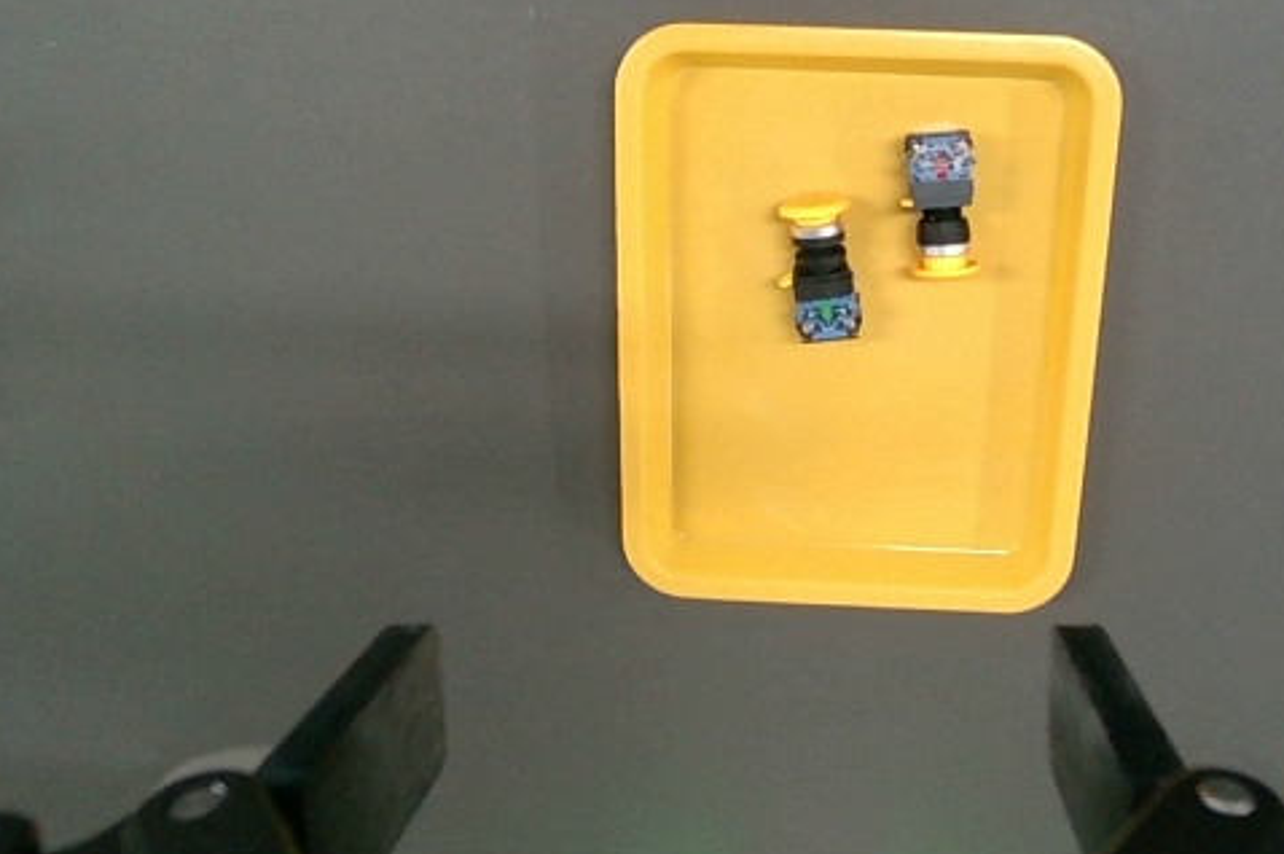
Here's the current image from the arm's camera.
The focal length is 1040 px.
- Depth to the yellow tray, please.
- The yellow tray has a depth from the camera of 629 mm.
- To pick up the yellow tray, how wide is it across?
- Measured across, the yellow tray comes to 268 mm.
